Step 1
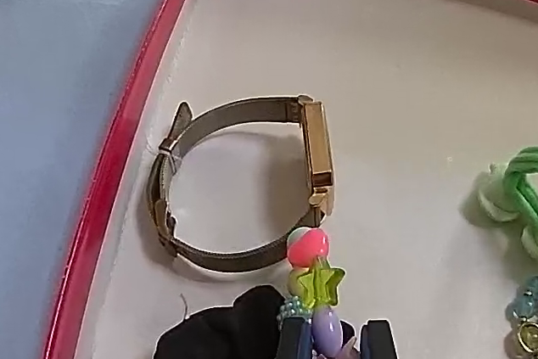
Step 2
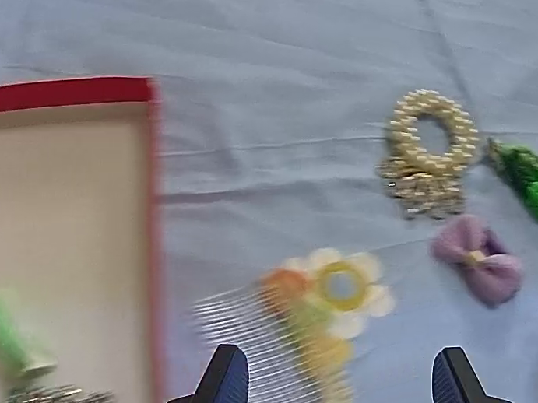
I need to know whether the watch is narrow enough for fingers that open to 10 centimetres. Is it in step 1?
yes
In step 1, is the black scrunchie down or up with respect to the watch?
down
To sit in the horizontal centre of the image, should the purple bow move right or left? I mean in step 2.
left
